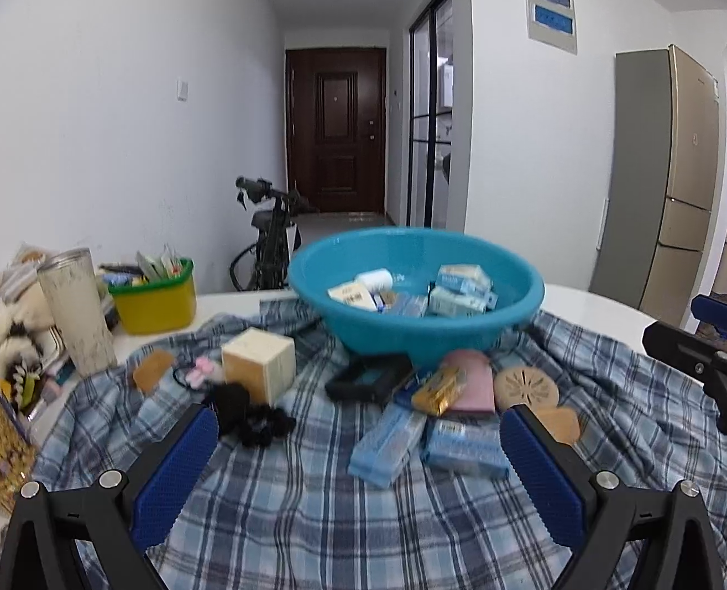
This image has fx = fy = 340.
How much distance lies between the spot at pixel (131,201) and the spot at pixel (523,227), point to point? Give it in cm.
176.0 centimeters

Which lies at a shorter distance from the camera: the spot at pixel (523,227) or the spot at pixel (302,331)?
The spot at pixel (302,331)

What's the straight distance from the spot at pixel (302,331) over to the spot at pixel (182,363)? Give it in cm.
17.3 centimeters

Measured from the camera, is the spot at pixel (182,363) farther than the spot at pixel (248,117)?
No

